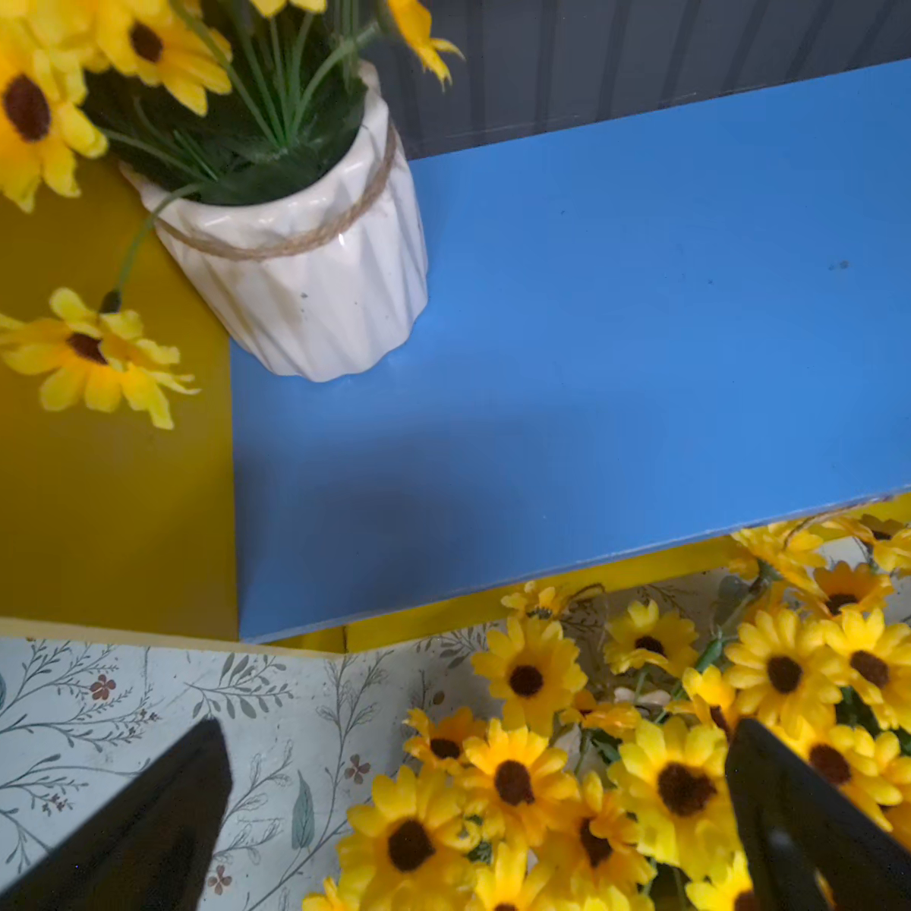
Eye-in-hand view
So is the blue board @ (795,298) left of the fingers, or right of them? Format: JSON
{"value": "right"}
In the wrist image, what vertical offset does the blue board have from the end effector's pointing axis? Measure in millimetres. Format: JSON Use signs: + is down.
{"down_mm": -45}
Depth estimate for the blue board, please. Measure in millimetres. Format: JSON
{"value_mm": 220}
